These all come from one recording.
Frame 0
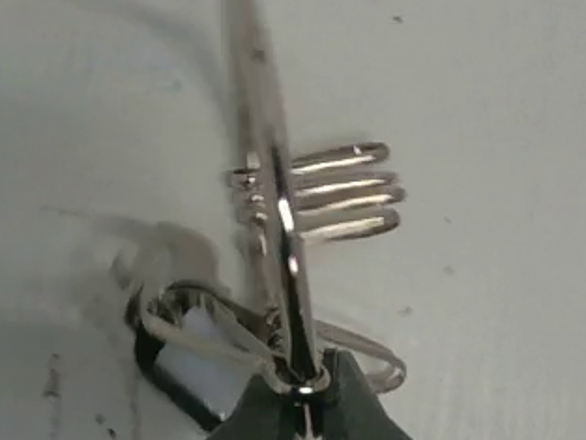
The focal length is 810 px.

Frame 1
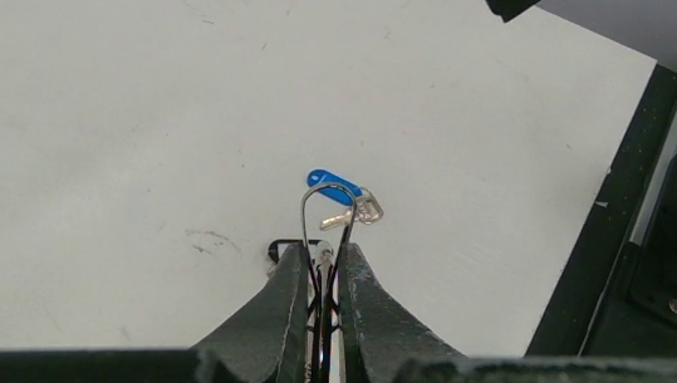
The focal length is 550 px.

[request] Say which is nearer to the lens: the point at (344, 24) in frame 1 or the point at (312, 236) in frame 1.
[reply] point at (312, 236) in frame 1
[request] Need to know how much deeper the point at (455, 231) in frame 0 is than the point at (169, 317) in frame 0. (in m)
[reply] 0.033
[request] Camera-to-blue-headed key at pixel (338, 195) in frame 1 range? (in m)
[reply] 0.444
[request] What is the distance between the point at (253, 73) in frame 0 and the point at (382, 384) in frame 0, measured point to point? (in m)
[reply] 0.080
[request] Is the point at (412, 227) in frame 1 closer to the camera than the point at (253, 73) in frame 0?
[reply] no
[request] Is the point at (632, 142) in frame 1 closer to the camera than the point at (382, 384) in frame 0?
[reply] no
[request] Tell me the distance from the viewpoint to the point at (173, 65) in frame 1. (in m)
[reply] 0.519
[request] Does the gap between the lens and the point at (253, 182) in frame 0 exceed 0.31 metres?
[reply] no
